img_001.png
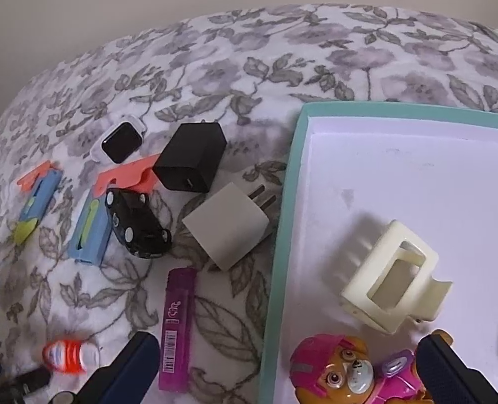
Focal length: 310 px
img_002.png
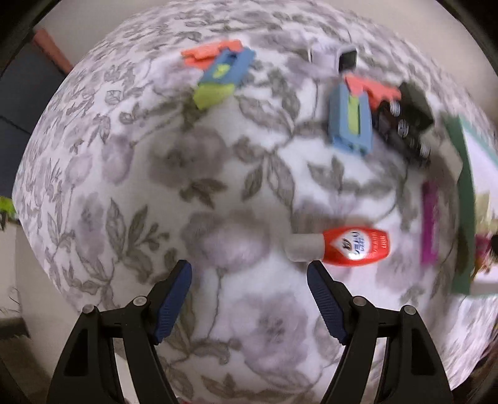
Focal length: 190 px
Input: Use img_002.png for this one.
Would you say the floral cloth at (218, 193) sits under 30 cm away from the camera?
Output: yes
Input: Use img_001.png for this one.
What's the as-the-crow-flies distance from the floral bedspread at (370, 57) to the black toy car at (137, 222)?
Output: Straight-line distance, the floral bedspread at (370, 57) to the black toy car at (137, 222): 26.9 cm.
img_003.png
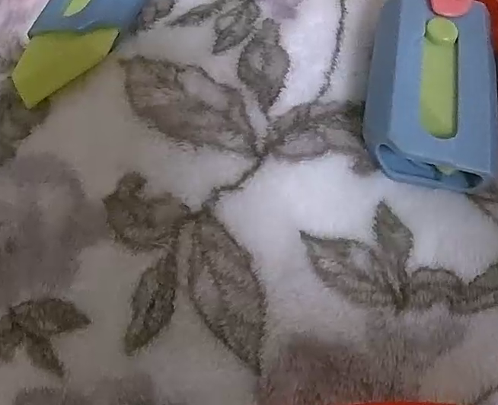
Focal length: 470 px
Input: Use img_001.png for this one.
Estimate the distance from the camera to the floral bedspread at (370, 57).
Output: The floral bedspread at (370, 57) sits 27.8 cm from the camera.
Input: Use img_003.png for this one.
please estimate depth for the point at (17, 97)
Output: From where the picture was taken, the point at (17, 97) is about 15.8 cm away.
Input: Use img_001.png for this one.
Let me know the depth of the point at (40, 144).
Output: The point at (40, 144) has a depth from the camera of 39.4 cm.
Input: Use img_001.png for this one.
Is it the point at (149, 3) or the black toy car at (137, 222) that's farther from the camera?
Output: Between the point at (149, 3) and the black toy car at (137, 222), the greater distance from the camera belongs to the point at (149, 3).
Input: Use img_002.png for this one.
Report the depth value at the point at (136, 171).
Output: The point at (136, 171) has a depth from the camera of 14.9 cm.
